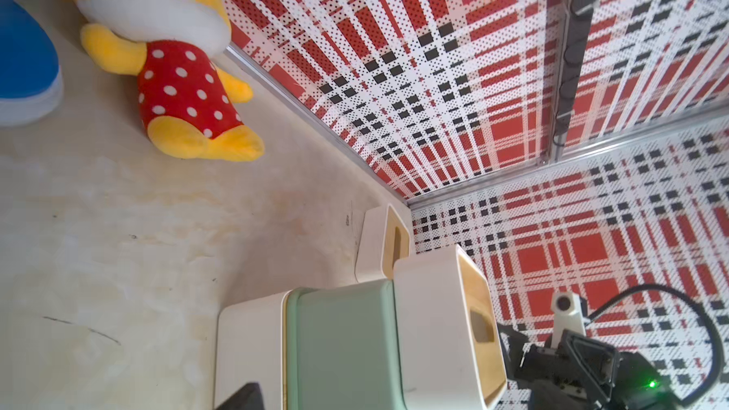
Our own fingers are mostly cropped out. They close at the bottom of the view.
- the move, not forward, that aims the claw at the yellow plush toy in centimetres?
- Left: 21.4 cm, up: 12.8 cm.
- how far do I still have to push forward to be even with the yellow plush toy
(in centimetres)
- 22.9 cm.
